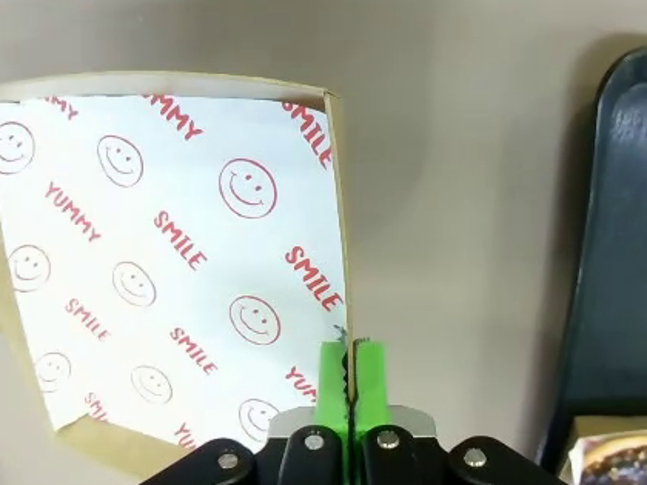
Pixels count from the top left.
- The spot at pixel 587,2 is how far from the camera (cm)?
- 23.4 centimeters.
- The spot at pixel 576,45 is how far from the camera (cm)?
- 24.3 centimeters.
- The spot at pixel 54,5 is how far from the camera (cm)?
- 26.7 centimeters.
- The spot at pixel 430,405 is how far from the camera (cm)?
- 33.8 centimeters.
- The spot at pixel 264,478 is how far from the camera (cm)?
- 9.9 centimeters.
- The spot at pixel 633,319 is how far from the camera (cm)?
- 29.2 centimeters.
